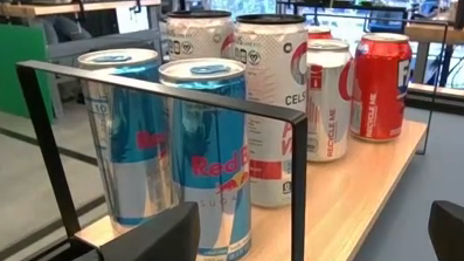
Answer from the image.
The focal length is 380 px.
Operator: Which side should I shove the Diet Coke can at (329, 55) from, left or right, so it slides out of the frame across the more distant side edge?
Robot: Right
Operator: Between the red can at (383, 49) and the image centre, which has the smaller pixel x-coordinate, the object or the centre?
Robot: The centre
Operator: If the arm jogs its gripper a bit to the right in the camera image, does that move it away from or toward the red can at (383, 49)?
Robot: Toward
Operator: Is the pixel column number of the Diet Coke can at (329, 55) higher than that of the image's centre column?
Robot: Yes
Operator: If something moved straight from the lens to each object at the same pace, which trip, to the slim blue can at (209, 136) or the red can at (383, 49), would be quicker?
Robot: The slim blue can
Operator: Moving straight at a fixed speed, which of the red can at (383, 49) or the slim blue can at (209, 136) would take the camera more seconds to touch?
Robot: The red can
